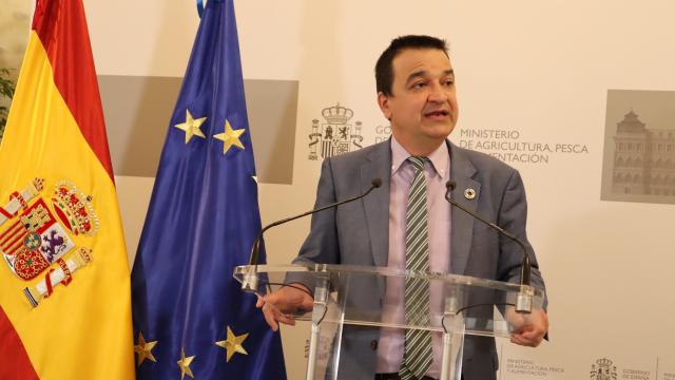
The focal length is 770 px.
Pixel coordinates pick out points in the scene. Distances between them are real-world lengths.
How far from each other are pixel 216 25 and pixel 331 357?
5.91ft

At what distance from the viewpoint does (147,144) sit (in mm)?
3967

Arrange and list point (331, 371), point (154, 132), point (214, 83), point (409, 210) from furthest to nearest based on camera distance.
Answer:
point (154, 132)
point (214, 83)
point (409, 210)
point (331, 371)

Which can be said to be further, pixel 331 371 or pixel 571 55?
pixel 571 55

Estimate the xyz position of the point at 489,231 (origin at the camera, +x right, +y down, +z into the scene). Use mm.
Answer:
(538, 147, 2732)

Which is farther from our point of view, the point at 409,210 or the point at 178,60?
the point at 178,60

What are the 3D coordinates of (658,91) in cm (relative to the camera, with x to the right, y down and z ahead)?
(144, -44, 347)

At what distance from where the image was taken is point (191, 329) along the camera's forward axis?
3.10 m

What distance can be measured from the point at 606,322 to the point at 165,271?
1923 mm

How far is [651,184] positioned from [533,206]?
524mm

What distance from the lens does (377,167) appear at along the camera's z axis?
2.93m

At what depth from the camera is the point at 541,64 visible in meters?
3.59

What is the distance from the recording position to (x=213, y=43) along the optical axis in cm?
339

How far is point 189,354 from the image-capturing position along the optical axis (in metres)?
3.09

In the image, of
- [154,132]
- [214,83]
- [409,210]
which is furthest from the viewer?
[154,132]

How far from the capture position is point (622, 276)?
341 cm

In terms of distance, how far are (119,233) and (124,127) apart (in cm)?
101

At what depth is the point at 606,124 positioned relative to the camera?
11.5 feet

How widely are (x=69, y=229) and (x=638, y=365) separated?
2458mm

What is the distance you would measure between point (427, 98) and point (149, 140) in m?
1.67

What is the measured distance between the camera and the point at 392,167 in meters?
2.94

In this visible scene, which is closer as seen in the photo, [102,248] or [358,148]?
[102,248]

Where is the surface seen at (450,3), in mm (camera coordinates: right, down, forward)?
(541, -889, 3693)
